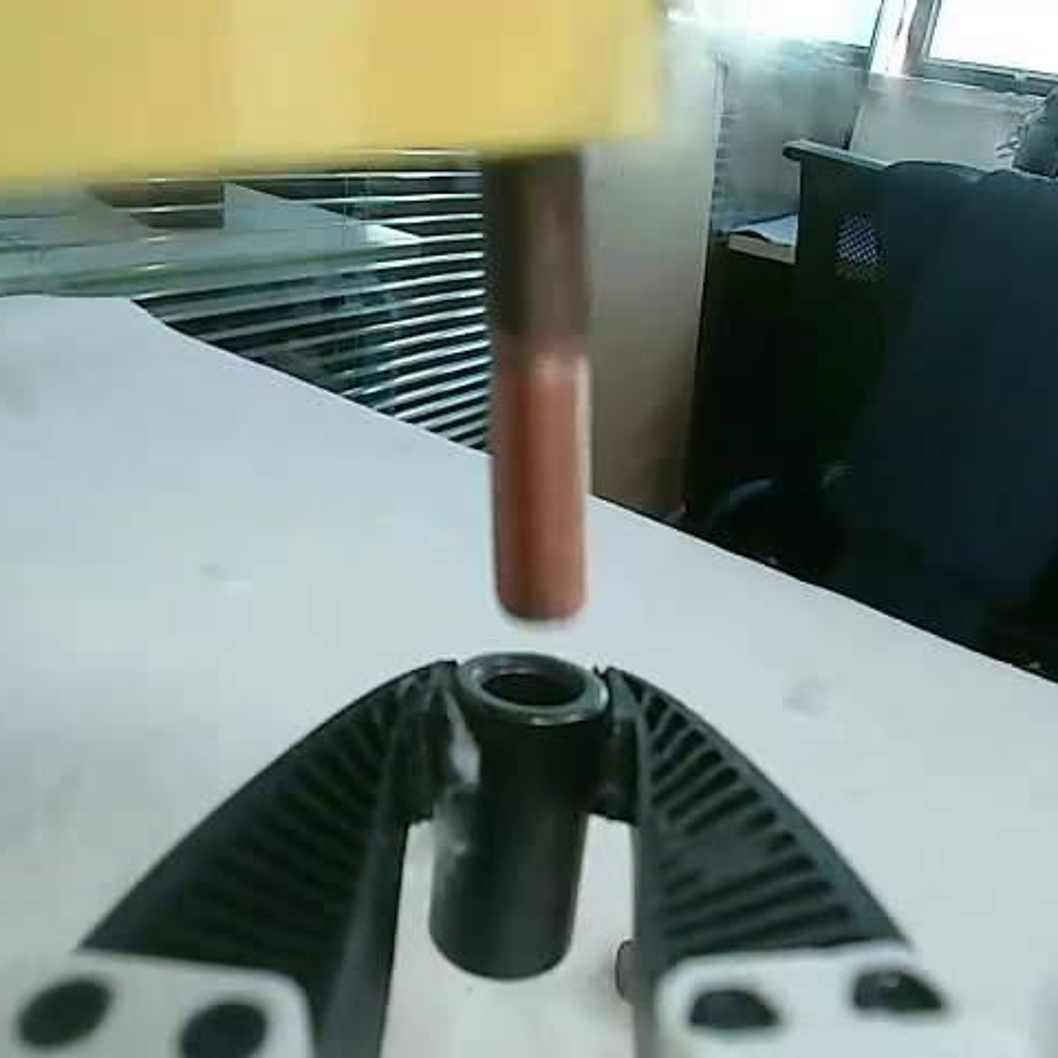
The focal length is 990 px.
Give your best guess for how wide the black sleeve is. In m, please. Round it.
Answer: 0.02
longest dimension the black sleeve
In m, please. Round it.
Answer: 0.04
